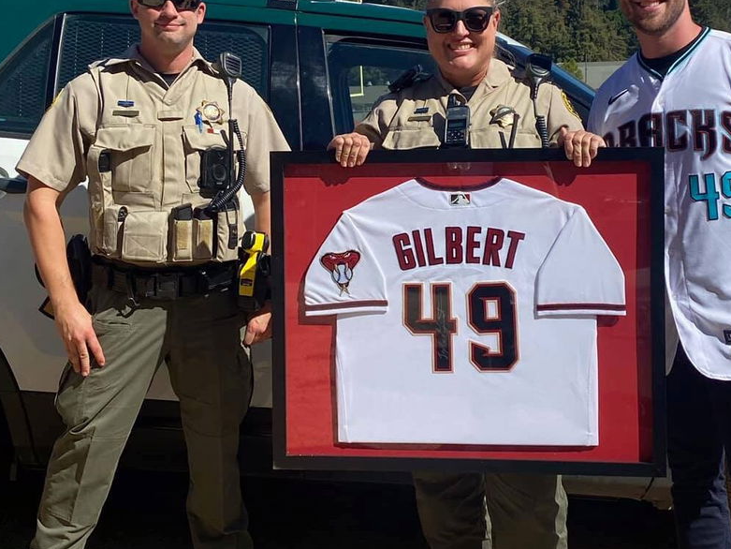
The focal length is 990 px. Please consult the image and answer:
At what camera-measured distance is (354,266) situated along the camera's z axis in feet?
8.44

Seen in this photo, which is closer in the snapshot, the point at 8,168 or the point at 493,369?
the point at 493,369

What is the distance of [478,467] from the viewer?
2.55m

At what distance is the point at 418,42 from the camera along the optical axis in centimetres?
336

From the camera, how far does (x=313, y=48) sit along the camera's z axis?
333 cm

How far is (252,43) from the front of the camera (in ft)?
11.0

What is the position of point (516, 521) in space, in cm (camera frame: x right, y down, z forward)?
(39, 64, 256)

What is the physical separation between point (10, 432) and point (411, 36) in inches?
74.4

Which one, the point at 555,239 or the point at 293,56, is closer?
the point at 555,239

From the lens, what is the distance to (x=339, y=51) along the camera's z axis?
11.0ft

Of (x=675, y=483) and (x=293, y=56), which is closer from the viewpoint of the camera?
(x=675, y=483)

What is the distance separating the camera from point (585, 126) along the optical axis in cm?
297

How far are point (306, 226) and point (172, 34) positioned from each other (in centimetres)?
69

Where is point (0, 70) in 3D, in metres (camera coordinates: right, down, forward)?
(-1.21, -0.68, 3.35)

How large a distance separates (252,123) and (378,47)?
28.1 inches

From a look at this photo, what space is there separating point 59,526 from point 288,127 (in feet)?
4.62

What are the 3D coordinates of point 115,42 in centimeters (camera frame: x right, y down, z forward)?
(-85, -79, 341)

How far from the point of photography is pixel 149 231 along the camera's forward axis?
2.76m

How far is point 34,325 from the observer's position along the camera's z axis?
328cm

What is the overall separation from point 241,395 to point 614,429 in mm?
1134

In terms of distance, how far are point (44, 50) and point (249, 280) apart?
4.04 feet
